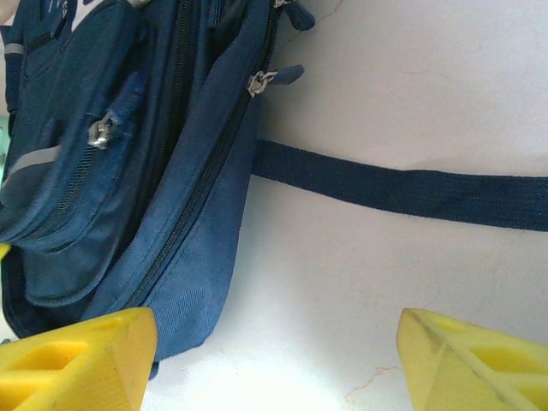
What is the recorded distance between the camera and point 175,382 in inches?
11.18

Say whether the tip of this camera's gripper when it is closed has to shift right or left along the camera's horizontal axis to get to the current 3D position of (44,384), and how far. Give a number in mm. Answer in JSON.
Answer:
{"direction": "left", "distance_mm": 41}

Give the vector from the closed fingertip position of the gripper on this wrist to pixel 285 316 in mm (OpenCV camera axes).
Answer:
(7, 39, 127)

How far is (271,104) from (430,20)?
10.5 centimetres

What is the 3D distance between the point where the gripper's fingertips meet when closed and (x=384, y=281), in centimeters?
10.8

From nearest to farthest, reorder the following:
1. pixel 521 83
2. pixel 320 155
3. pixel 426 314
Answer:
pixel 426 314, pixel 521 83, pixel 320 155

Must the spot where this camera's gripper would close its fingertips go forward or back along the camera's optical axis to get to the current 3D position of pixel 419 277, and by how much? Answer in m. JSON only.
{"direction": "forward", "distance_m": 0.079}

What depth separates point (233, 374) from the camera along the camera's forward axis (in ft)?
0.807

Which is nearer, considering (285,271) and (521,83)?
(521,83)

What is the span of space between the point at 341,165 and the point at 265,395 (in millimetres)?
163

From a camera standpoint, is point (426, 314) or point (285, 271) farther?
point (285, 271)

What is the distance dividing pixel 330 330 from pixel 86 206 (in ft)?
0.499

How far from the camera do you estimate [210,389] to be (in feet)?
0.852

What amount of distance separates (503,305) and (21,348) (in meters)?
0.178

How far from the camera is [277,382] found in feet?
0.731

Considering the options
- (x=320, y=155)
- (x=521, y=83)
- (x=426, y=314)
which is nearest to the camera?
(x=426, y=314)

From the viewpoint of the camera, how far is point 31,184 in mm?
167

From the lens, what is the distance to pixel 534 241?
0.478 feet

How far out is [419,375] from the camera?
0.082 metres

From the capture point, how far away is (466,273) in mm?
161

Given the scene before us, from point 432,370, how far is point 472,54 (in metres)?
0.154

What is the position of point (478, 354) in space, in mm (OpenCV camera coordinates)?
(43, 31, 70)

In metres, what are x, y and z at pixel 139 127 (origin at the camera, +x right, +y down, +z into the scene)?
(-0.072, -0.043, 0.182)

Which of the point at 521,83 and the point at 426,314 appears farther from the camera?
the point at 521,83

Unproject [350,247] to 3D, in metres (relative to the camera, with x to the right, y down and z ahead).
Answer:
(0.046, 0.025, 0.196)

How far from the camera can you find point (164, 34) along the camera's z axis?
0.607ft

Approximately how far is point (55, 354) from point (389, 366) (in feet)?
0.540
